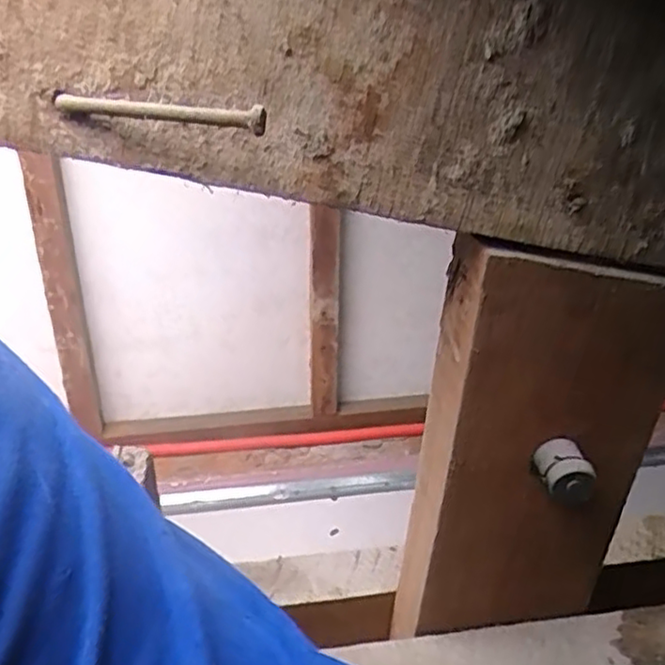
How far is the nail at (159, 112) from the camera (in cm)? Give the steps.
Edges: (56, 108), (266, 121)
True span ≈ 7.3 cm
Apparent span = sqrt((266 - 56)^2 + (121 - 108)^2) = 210 px
Focal length ≈ 670 px
Depth = focal length * true span / apparent span = 670 * 7.3 / 210 = 23.3 cm
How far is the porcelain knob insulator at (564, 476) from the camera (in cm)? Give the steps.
Edges: (546, 441), (585, 502)
True span ≈ 3.7 cm
Apparent span = sqrt((585 - 546)^2 + (502 - 441)^2) = 72 px
Depth = focal length * true span / apparent span = 670 * 3.7 / 72 = 34.4 cm
